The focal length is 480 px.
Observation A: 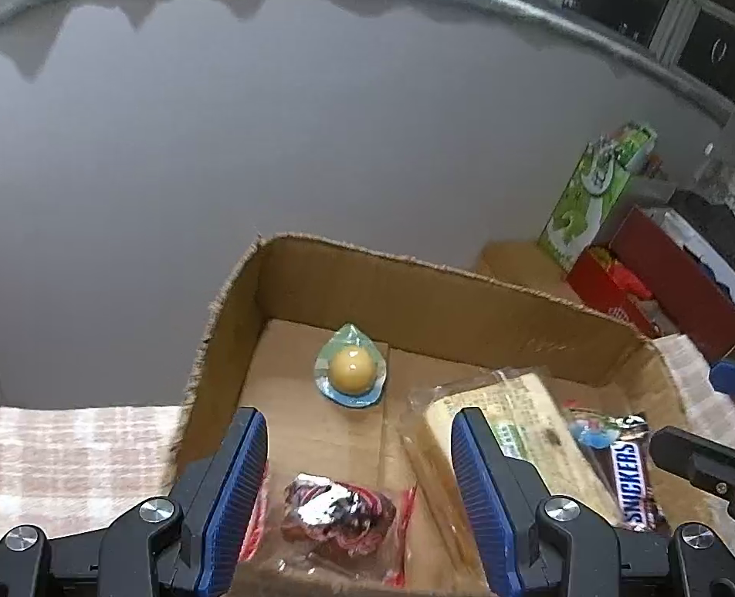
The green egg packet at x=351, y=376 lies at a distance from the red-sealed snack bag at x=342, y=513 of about 86 millimetres.
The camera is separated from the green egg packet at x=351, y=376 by 250 millimetres.
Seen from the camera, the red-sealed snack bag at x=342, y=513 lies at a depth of 176 millimetres.
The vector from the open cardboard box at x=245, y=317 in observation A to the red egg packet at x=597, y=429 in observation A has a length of 213 millimetres.
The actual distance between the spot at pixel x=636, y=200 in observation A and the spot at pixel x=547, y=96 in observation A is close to 277 millimetres.
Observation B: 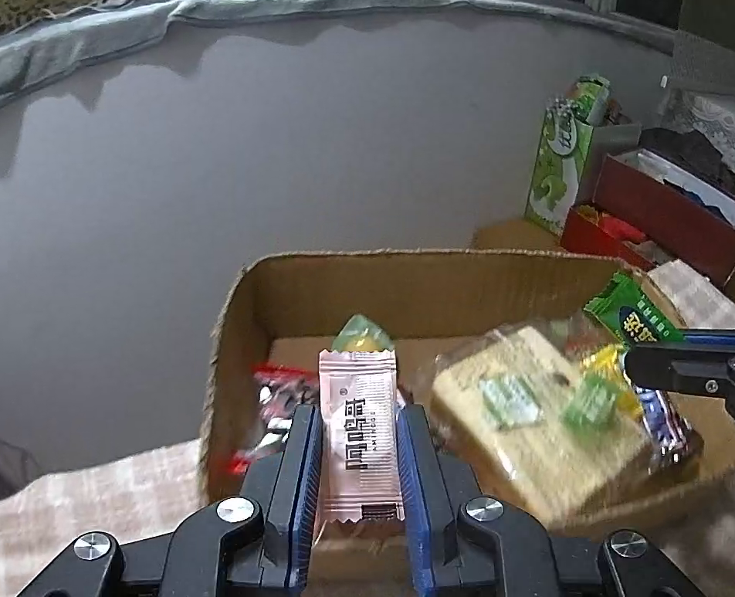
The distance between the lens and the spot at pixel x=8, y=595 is 151 millimetres.
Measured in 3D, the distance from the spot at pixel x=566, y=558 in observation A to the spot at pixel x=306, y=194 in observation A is 629 millimetres.
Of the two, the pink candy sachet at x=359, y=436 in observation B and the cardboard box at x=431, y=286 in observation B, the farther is the cardboard box.
